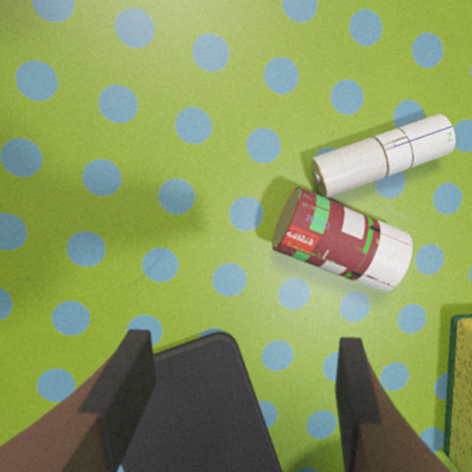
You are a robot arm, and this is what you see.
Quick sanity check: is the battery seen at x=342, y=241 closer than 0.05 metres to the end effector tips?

no

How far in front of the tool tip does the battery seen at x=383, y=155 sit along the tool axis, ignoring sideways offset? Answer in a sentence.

The axial distance from the jaws to the battery seen at x=383, y=155 is 11.5 centimetres.

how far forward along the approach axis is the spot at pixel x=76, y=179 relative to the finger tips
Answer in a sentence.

Counting only the direction the gripper points, the spot at pixel x=76, y=179 is ahead of the jaw tips by 10.5 centimetres.

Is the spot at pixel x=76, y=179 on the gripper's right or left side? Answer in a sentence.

Horizontally, the spot at pixel x=76, y=179 is offset from the gripper to the left.

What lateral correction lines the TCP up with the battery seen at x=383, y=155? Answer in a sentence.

The left-right offset of the battery seen at x=383, y=155 with respect to the end effector is 5.5 centimetres right.

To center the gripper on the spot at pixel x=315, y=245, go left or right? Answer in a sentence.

The lateral correction needed for the spot at pixel x=315, y=245 is to the right.

